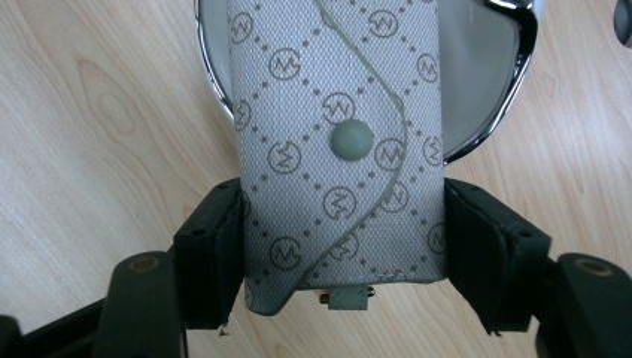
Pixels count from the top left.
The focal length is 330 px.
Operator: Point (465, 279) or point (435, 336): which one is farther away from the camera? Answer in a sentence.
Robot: Between point (465, 279) and point (435, 336), the more distant from the lens is point (435, 336).
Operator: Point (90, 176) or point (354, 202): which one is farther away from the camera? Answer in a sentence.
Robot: Between point (90, 176) and point (354, 202), the more distant from the lens is point (90, 176).
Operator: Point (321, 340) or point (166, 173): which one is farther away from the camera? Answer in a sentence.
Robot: Between point (321, 340) and point (166, 173), the more distant from the lens is point (321, 340).
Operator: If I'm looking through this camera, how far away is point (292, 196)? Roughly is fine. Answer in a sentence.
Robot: Looking through the camera, point (292, 196) is about 3in away.
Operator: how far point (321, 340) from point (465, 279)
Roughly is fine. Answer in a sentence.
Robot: Going straight from point (321, 340) to point (465, 279) covers 7in.
